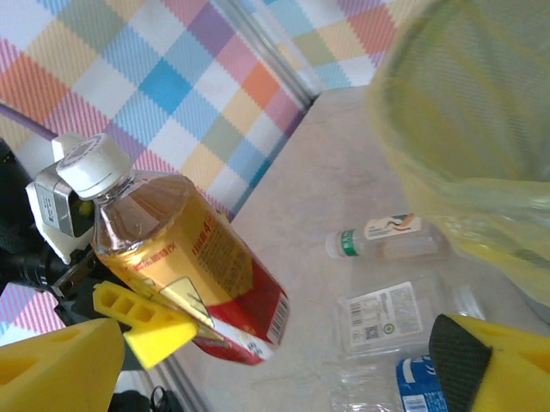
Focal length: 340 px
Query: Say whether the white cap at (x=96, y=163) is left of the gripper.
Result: yes
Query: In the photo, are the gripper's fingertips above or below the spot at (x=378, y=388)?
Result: above
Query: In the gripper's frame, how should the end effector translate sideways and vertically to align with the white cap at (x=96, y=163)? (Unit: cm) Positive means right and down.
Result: (-8.2, -2.2)
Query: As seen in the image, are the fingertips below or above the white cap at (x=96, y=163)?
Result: below
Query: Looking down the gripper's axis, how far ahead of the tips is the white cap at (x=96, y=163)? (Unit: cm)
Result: 8.0
